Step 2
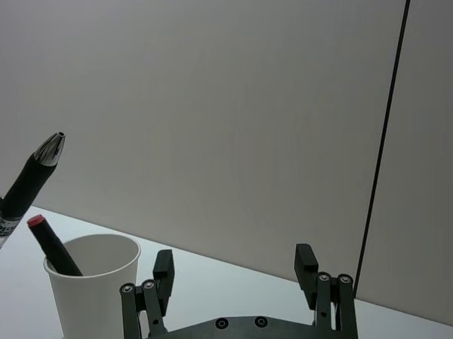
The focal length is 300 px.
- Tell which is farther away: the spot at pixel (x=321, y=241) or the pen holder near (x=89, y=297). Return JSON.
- {"estimate": "spot at pixel (x=321, y=241)"}
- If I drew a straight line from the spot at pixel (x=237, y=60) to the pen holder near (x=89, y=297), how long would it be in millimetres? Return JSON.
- {"estimate_mm": 349}
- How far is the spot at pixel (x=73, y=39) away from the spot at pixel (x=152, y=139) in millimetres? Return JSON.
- {"estimate_mm": 242}
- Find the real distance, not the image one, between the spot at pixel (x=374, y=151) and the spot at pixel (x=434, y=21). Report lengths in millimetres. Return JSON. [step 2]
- {"estimate_mm": 159}
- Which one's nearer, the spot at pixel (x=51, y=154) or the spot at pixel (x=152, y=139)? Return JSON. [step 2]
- {"estimate": "spot at pixel (x=51, y=154)"}
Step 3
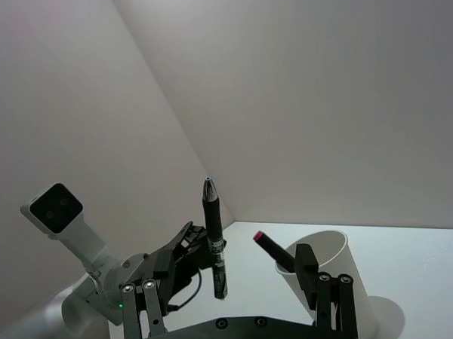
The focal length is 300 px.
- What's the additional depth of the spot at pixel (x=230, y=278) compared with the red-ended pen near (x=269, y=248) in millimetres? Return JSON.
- {"estimate_mm": 300}
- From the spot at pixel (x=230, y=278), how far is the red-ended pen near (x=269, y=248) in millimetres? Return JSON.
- {"estimate_mm": 337}
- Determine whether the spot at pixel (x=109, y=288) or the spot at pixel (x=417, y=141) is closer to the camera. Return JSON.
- {"estimate": "spot at pixel (x=109, y=288)"}
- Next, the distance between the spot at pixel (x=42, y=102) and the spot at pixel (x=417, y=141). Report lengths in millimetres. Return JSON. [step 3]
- {"estimate_mm": 928}
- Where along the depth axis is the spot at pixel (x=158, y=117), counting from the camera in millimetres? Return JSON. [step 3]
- {"estimate_mm": 1019}
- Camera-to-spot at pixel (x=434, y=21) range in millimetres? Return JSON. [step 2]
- {"estimate_mm": 330}
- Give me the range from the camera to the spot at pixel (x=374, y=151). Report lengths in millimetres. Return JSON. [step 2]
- {"estimate_mm": 382}
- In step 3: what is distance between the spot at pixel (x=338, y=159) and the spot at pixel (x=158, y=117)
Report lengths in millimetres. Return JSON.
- {"estimate_mm": 665}
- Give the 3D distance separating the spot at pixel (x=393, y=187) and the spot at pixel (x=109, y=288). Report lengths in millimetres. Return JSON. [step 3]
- {"estimate_mm": 445}
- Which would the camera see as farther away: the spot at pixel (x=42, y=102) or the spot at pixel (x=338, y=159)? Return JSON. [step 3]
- {"estimate": "spot at pixel (x=42, y=102)"}
